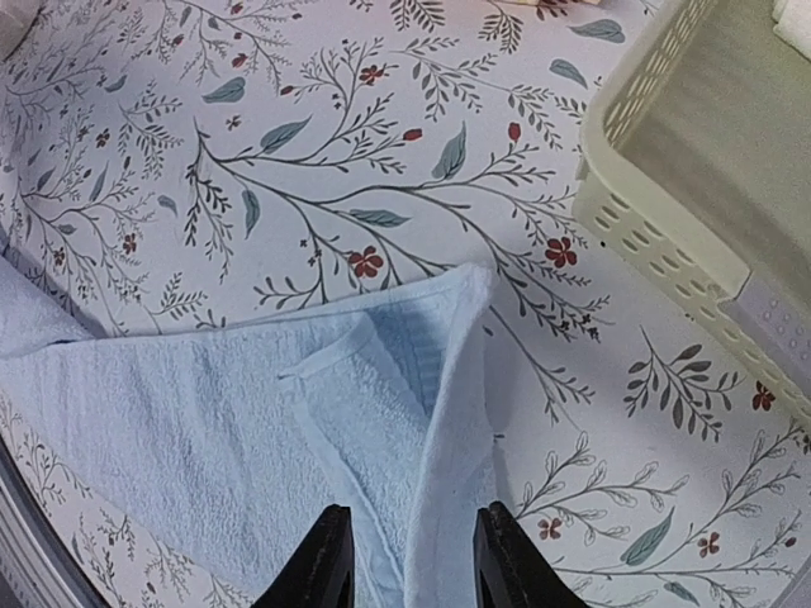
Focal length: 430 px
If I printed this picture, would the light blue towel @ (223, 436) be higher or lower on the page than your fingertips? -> In the picture, the light blue towel @ (223, 436) appears higher than the fingertips.
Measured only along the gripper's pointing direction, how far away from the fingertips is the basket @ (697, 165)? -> Roughly 12.0 centimetres ahead of the tips.
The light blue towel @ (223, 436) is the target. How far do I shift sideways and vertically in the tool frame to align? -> The alignment correction needed for the light blue towel @ (223, 436) in the tool frame is 9.9 centimetres to the left and 6.7 centimetres down.
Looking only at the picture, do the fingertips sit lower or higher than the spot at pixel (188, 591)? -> In the picture, the fingertips appear higher than the spot at pixel (188, 591).
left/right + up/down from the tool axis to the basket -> That's 14.1 centimetres to the right and 7.5 centimetres up.
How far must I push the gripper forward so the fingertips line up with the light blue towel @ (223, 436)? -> 9.7 centimetres or so.
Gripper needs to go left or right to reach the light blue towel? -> Left, that's it.
